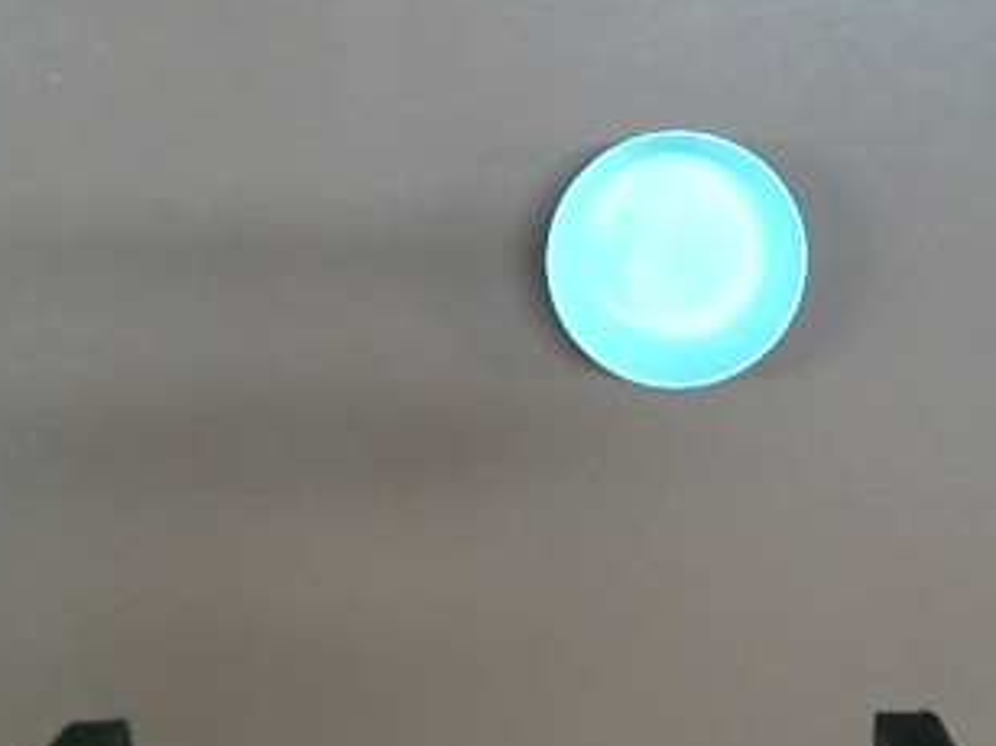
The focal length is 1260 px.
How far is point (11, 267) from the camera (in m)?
0.638
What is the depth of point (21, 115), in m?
0.625
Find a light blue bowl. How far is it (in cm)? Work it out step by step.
Location: (679, 257)
Opposite edges: (546, 259), (806, 259)
Span in pixels = 806 − 546 = 260 px
Physical span ≈ 12.5 cm
Depth = focal length × physical span ÷ span in pixels = 1260 × 12.5 ÷ 260 = 60.6 cm
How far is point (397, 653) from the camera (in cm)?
66.6
